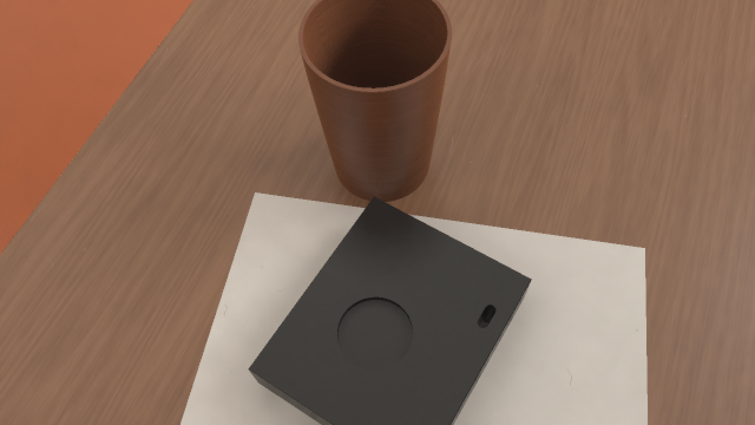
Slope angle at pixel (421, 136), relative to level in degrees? 86°
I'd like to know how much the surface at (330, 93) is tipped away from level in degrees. 87°
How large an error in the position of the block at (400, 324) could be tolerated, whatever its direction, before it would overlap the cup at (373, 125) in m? 0.010 m
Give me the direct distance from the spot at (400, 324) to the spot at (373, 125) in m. 0.110 m
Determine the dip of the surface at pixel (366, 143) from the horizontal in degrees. 86°
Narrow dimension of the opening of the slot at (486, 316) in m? 0.006 m
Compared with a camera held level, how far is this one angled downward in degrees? 60°
